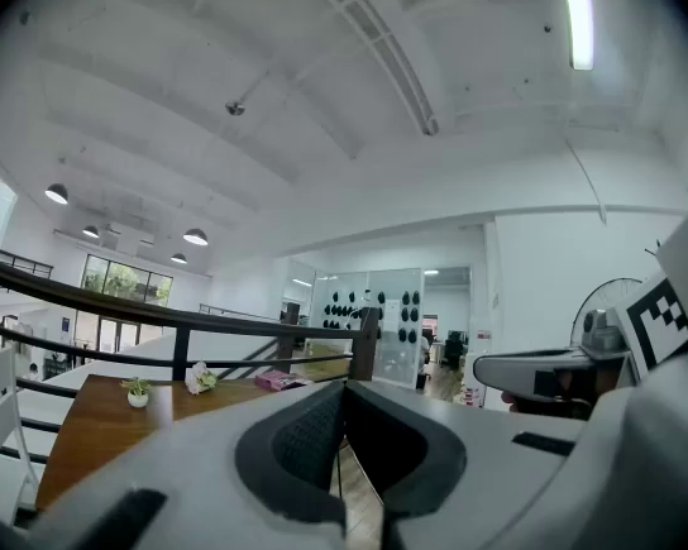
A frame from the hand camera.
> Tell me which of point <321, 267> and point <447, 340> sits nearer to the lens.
point <447, 340>
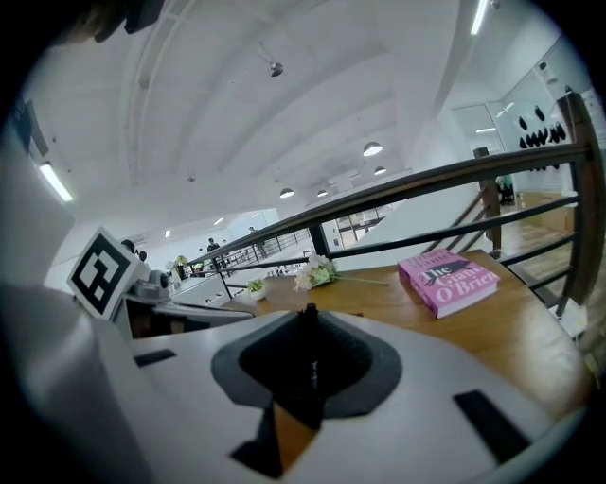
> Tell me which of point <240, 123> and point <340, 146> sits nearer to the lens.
point <240, 123>
